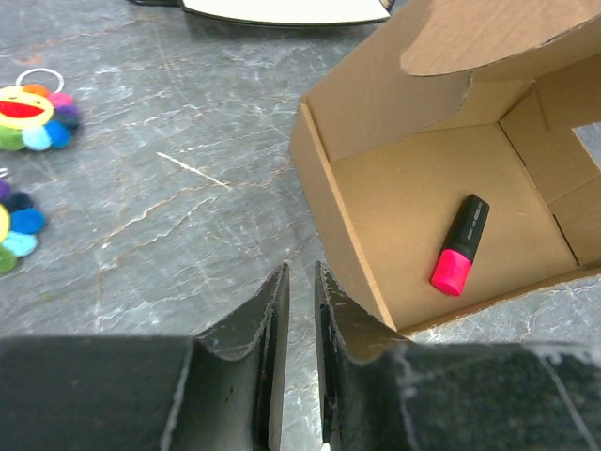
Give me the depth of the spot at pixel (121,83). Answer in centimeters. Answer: Roughly 32.0 cm.
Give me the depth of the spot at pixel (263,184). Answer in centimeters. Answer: Roughly 31.4 cm.
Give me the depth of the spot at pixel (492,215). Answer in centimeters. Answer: Roughly 36.1 cm.
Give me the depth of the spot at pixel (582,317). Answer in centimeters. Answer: Roughly 33.8 cm.
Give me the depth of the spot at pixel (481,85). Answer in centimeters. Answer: Roughly 33.7 cm.
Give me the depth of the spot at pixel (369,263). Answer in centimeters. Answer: Roughly 30.6 cm.
